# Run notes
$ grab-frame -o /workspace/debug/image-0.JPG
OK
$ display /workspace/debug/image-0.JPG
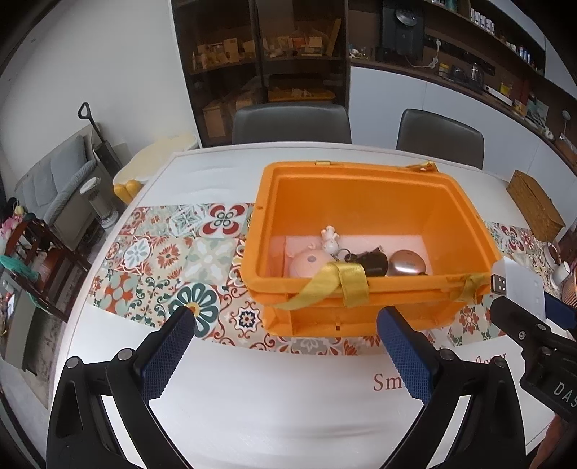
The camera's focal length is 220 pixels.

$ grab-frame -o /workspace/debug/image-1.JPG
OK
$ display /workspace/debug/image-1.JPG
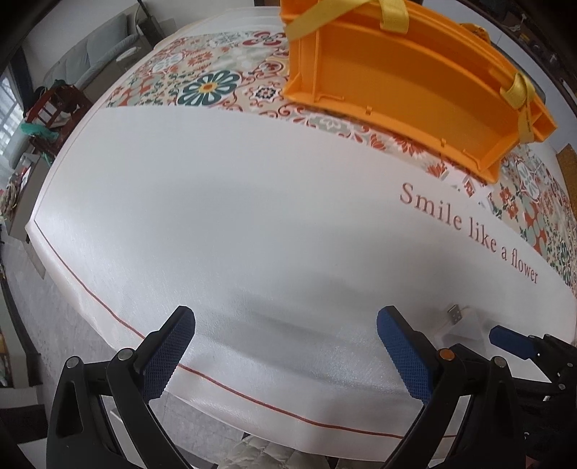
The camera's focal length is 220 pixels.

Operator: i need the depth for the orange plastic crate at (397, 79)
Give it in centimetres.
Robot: about 14.6 centimetres
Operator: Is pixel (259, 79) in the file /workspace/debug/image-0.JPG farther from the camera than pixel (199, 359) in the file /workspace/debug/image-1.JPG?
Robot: yes
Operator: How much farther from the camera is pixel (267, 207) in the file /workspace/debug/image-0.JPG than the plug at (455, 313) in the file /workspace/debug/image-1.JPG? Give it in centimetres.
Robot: 8.2 centimetres
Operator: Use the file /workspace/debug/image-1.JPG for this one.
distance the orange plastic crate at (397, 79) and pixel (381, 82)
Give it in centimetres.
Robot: about 1.7 centimetres
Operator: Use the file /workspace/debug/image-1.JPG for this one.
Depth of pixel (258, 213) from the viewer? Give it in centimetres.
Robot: about 18.7 centimetres
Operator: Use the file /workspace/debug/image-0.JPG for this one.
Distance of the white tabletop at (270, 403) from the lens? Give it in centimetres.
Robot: about 22.8 centimetres
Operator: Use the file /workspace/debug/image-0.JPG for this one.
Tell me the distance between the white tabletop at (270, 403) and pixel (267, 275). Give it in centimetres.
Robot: about 17.2 centimetres
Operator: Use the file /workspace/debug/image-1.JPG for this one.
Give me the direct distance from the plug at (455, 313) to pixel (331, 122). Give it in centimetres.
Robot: about 23.5 centimetres
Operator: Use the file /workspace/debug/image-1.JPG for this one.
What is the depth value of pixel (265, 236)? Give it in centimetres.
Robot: about 18.1 centimetres
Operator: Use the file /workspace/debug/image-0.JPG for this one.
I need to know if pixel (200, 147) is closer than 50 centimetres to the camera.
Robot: no
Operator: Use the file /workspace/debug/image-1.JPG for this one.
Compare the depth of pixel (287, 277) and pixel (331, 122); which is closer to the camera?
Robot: pixel (287, 277)
